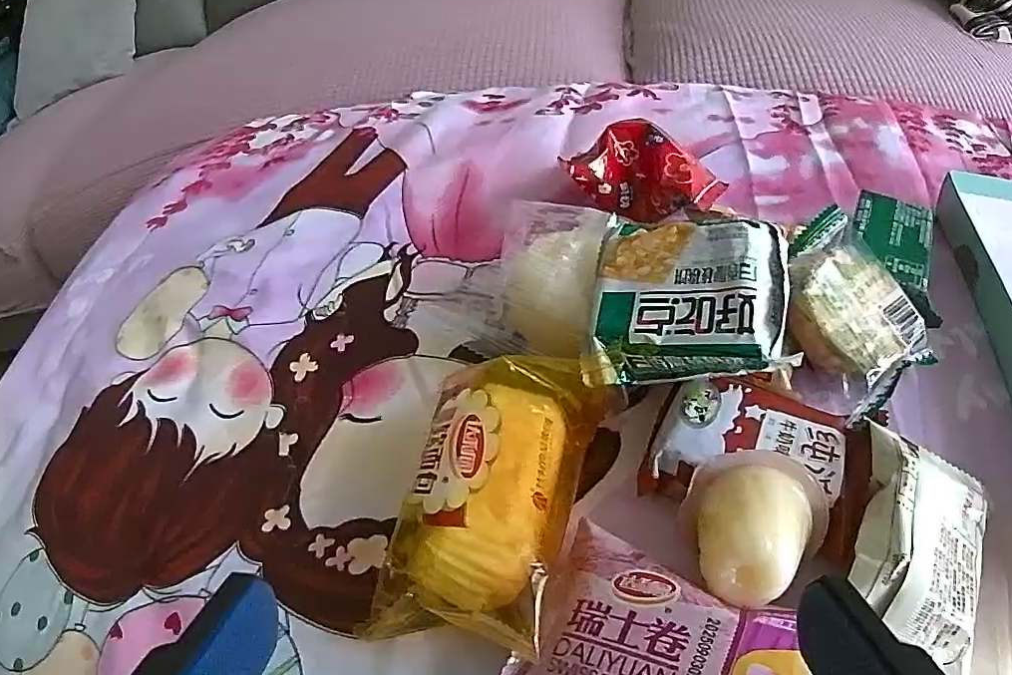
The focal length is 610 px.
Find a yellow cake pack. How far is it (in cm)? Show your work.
Position in the image: (489, 504)
Edge pixels: (414, 481), (566, 526)
Size in pixels = √((566 - 414)² + (526 - 481)²) = 159 px
True size ≈ 4.8 cm
Depth = focal length · true size / size in pixels = 610 · 4.8 / 159 = 18.4 cm
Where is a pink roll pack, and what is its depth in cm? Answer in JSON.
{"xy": [667, 666], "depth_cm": 14.6}
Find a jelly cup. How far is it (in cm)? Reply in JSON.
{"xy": [748, 524], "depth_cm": 16.6}
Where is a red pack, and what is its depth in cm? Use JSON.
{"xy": [638, 167], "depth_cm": 27.5}
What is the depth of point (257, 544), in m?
0.22
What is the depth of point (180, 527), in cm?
22.3
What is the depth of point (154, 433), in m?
0.25
